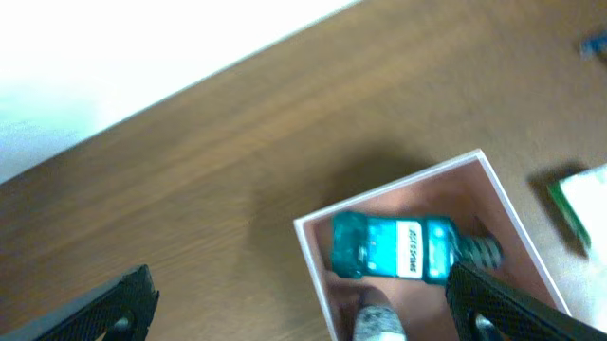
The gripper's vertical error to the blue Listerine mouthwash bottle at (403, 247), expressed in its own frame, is 5.9 in down.
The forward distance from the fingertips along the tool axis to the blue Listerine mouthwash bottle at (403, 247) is 7.6 in.
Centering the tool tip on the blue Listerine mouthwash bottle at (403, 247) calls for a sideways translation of 4.3 in to the right.
